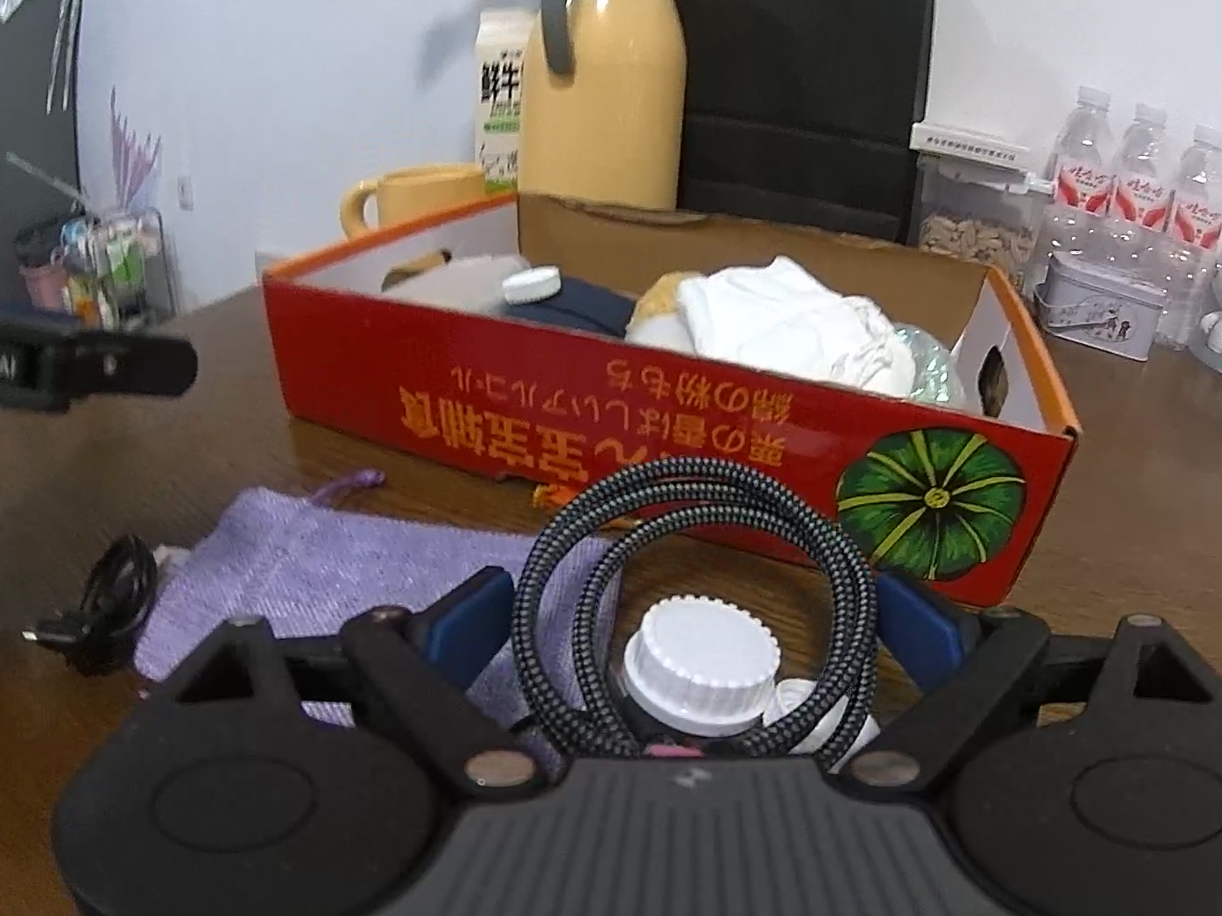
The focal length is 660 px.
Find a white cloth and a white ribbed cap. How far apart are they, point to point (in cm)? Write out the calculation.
White cloth: at (775, 320), depth ~ 25.1 cm
White ribbed cap: at (702, 662), depth ~ 13.8 cm
Gap across the image ~ 9.7 cm
Depth gap = 25.1 - 13.8 = 11.3 cm
Straight-line distance = sqrt(gap across the image**2 + depth gap**2) = sqrt(9.7**2 + 11.3**2) = 14.9 cm
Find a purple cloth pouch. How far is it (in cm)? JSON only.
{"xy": [295, 562], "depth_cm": 18.1}
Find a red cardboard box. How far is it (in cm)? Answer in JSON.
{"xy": [947, 495], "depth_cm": 18.8}
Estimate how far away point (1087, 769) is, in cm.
5.0
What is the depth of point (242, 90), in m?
0.955
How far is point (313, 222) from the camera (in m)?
1.006
